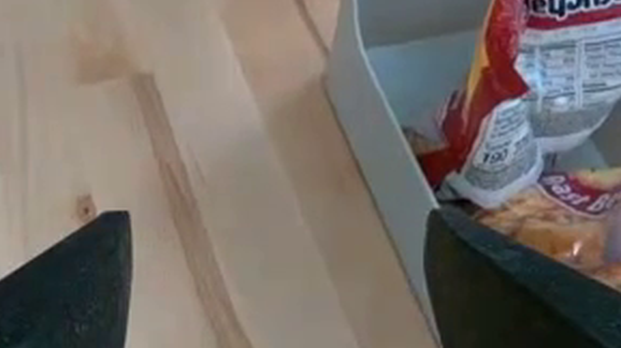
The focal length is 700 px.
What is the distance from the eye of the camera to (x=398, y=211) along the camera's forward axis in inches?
12.03

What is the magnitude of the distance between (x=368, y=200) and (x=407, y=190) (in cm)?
4.5

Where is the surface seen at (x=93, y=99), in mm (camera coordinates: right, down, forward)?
(-104, -36, 327)

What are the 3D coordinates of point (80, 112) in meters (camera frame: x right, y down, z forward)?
(-0.108, -0.029, 0.321)

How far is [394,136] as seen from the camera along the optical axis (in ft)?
0.935

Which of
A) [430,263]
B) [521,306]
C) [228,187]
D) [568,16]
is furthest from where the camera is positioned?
[228,187]

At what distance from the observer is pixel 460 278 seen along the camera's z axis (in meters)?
0.099

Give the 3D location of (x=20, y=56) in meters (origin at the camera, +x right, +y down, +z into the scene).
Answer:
(-0.142, -0.057, 0.330)

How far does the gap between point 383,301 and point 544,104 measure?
0.106 metres

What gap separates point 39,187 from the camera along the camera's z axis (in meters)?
0.298

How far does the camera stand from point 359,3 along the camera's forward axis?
1.104ft

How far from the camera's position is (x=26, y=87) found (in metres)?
0.322

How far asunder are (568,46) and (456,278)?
8.63 inches

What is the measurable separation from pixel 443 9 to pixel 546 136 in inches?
3.48

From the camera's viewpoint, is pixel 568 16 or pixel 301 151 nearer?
pixel 568 16

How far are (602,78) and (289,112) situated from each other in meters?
0.138

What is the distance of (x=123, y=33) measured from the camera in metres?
0.350

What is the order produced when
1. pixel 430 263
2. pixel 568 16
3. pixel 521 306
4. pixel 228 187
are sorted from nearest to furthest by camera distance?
1. pixel 521 306
2. pixel 430 263
3. pixel 568 16
4. pixel 228 187

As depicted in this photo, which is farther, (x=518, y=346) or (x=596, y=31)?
(x=596, y=31)

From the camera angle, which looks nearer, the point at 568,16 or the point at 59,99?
the point at 568,16

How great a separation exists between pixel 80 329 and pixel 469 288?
50 mm

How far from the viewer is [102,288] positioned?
3.32 inches

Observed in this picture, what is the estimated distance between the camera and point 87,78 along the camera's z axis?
332 millimetres
